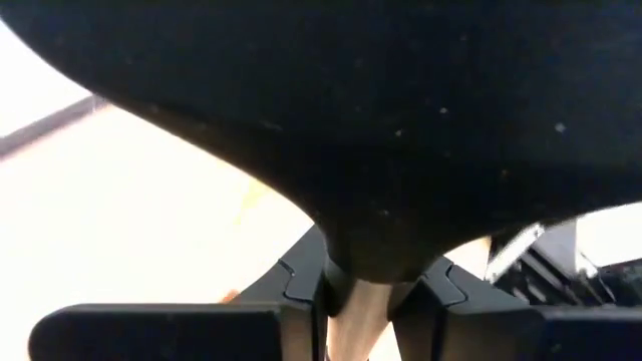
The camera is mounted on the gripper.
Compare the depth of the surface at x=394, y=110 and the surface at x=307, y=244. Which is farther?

Between the surface at x=394, y=110 and the surface at x=307, y=244, the object deeper in the scene is the surface at x=307, y=244.

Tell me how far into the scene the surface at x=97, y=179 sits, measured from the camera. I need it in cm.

Along the camera's viewing axis, the surface at x=97, y=179 is 44 cm out.

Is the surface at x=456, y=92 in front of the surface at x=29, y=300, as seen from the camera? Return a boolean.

True

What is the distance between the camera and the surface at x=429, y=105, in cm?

The surface at x=429, y=105 is at a depth of 5 cm.

